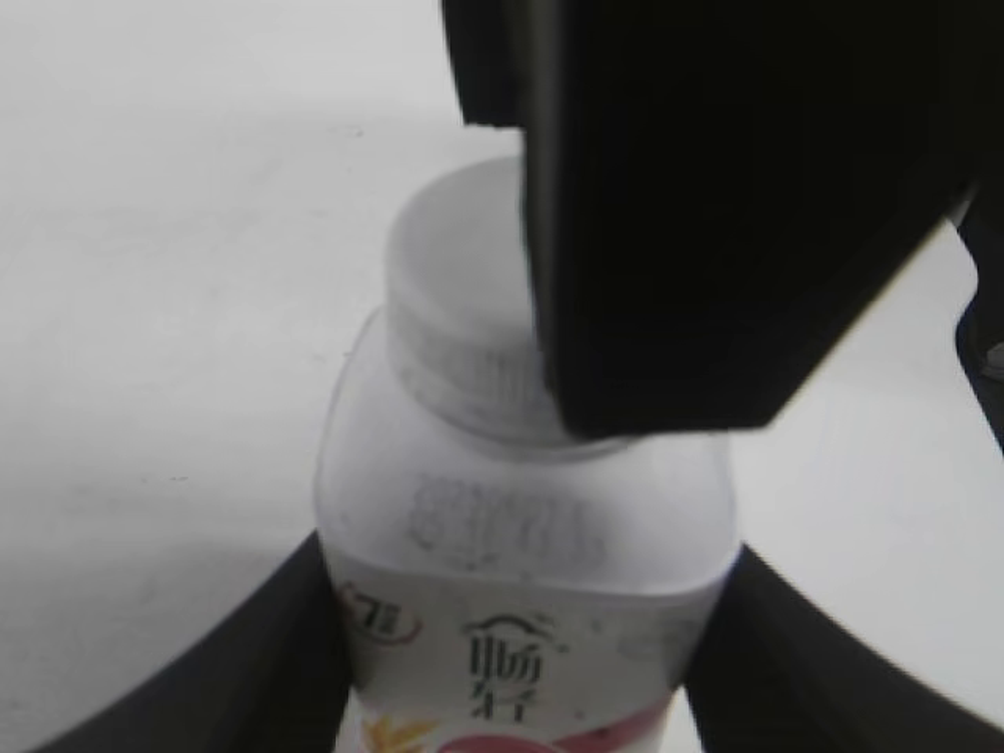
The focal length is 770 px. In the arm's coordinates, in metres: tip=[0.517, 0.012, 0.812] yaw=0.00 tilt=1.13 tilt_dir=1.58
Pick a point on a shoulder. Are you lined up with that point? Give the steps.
Shoulder: pixel (505, 526)
Going straight down, the gripper lands at: (519, 578)
Gap right in the picture ~ -0.002 m
Gap up in the picture ~ -0.012 m (as if seen from straight overhead; perspective puts the point's pixel above the landing spot)
Picture right, in the arm's axes = (cos(yaw), sin(yaw)) = (cos(0.00), sin(0.00)) = (1.000, 0.000)
Picture up, in the arm's axes = (-sin(yaw), cos(yaw)) = (0.000, 1.000)
Move = gap right * picture right + gap up * picture up = -0.002 * (1.000, 0.000) + (-0.012) * (0.000, 1.000) = (-0.002, -0.012) m
Goal = tip + move = (0.517, 0.012) + (-0.002, -0.012) = (0.515, 0.000) m
Length of the move = sqrt((-0.002)**2 + (-0.012)**2) = 0.012 m
Lined up (within 0.02 m)? 0.012 < 0.02, so yes
